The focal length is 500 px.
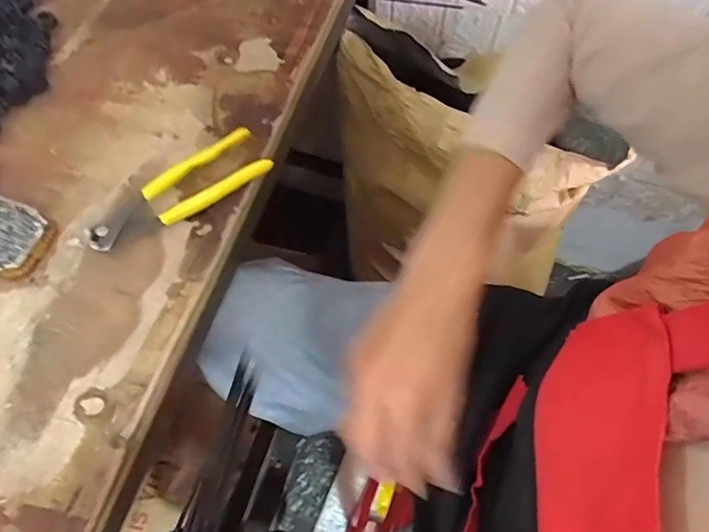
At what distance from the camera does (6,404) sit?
403mm

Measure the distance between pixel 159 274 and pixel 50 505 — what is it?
0.184 m

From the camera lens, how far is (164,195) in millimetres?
469

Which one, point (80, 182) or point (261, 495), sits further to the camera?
point (261, 495)

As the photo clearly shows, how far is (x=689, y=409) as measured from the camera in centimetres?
20.6

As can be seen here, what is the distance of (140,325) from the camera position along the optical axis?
42.3 centimetres

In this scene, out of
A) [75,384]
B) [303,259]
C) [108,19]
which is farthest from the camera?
[303,259]

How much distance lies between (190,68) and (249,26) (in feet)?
0.253

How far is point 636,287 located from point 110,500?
0.383 meters

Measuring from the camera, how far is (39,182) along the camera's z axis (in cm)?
47.4

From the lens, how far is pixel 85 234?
0.448 meters

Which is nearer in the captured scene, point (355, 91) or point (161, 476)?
point (355, 91)

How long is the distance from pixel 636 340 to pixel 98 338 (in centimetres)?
38.8

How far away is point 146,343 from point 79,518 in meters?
0.129

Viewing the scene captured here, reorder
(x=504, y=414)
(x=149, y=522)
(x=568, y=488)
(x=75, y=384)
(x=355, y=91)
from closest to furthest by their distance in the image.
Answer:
(x=568, y=488)
(x=75, y=384)
(x=504, y=414)
(x=355, y=91)
(x=149, y=522)

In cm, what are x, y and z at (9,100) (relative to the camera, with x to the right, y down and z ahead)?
(-32.3, -15.5, 49.7)

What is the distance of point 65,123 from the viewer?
499mm

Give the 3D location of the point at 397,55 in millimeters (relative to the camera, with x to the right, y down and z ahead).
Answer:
(59, -282, 673)

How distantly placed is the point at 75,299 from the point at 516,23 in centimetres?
63.0

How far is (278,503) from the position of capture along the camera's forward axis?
103.2cm

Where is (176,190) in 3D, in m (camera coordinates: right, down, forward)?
(-0.161, -0.069, 0.471)

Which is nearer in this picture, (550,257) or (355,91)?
(355,91)

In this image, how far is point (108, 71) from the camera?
520 millimetres
